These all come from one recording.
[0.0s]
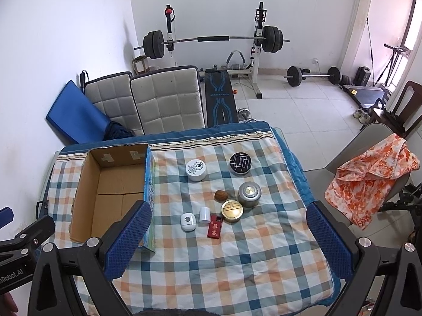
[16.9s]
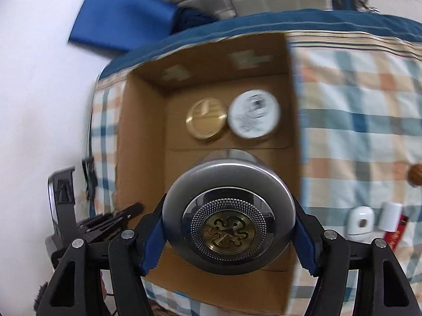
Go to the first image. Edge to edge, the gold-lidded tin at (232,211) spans 0.067 metres.
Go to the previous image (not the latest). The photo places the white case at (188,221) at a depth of 0.519 metres.
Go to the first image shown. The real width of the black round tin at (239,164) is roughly 0.078 metres.
